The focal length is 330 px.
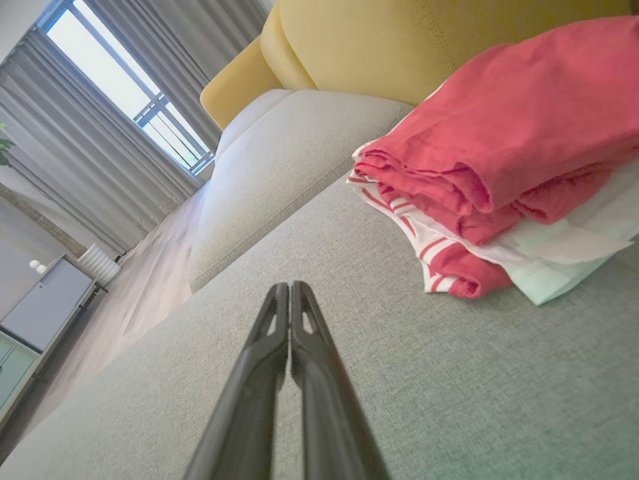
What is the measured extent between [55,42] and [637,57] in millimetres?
4267

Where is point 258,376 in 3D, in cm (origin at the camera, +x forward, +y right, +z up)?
(6.7, -1.3, -2.9)

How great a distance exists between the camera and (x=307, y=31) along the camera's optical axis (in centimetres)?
103.1

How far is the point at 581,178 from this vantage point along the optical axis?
0.16m

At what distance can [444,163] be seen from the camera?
17.0 cm

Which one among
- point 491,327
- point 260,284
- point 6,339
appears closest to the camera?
point 491,327

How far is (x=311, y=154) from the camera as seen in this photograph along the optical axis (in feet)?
2.08

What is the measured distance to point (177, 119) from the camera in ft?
11.38

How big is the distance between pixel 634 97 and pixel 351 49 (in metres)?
0.72

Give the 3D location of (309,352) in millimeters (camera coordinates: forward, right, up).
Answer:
(74, -2, -26)

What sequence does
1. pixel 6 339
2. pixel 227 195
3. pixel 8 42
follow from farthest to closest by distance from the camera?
1. pixel 8 42
2. pixel 6 339
3. pixel 227 195

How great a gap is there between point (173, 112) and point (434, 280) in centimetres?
387.2

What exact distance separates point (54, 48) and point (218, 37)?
4.943 ft

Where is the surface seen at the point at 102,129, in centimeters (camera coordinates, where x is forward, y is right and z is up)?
(319.4, -220.6, 113.6)

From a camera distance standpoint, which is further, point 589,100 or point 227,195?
point 227,195

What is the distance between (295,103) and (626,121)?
3.609 feet

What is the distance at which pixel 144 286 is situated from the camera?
83.52 inches

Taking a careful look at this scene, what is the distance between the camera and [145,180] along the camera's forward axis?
3.48 m

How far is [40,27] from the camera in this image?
279.3cm

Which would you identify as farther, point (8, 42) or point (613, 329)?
point (8, 42)

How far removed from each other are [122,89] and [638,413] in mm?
4121

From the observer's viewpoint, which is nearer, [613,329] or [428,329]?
[613,329]

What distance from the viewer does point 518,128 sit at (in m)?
0.16
